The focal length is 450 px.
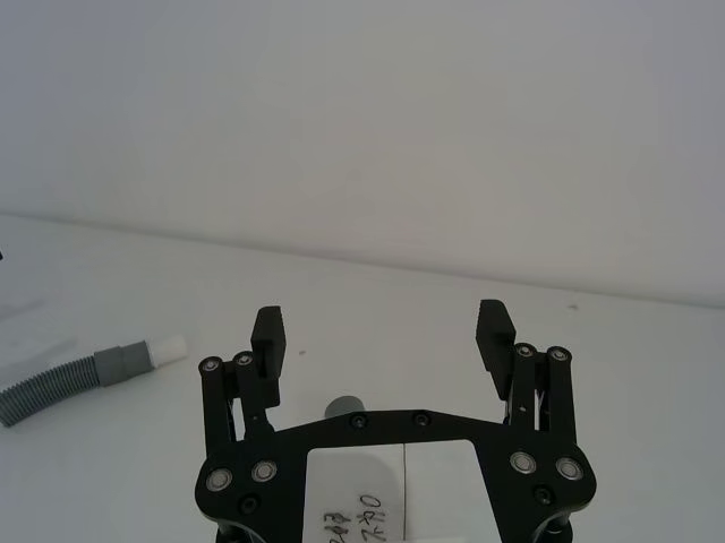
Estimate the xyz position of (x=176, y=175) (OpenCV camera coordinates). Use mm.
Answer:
(-205, -104, 481)

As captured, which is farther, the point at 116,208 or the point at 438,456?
the point at 116,208

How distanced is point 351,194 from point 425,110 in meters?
0.111

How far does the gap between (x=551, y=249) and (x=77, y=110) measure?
0.506 metres

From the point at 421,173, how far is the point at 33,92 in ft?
1.330

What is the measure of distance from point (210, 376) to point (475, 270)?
37.5cm

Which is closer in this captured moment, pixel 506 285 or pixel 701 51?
pixel 701 51

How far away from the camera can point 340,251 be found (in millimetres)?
495

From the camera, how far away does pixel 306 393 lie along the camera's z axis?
33.4cm

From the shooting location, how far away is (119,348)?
33.9 cm

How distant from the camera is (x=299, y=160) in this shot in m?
0.445

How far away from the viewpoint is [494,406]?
331mm

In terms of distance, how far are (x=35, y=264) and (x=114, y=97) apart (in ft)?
0.622

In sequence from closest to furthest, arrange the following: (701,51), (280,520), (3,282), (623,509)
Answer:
(280,520)
(623,509)
(701,51)
(3,282)

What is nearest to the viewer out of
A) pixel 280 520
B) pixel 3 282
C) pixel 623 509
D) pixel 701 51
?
pixel 280 520

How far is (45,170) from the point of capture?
50.1 centimetres

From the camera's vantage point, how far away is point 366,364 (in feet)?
1.184

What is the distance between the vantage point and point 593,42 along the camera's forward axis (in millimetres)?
343

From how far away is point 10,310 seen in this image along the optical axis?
1.291 ft

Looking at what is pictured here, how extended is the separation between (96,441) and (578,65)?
0.451 m

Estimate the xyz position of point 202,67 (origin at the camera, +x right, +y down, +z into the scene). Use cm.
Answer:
(-15.2, -19.1, 41.2)

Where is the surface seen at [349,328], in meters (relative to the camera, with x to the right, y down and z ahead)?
(-0.014, 0.051, 0.395)

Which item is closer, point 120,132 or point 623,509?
point 623,509
